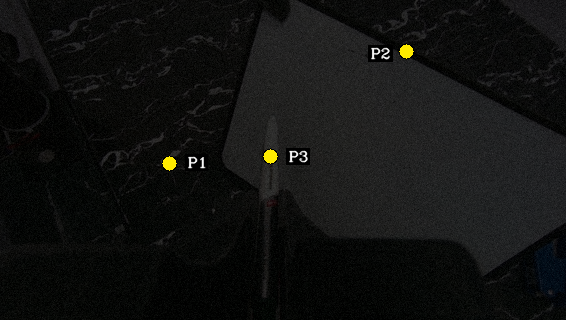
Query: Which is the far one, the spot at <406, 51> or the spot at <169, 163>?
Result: spot at <169, 163>
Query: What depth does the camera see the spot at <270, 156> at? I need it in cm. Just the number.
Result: 16.2
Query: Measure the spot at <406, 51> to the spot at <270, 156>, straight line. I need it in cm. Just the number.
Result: 13.8
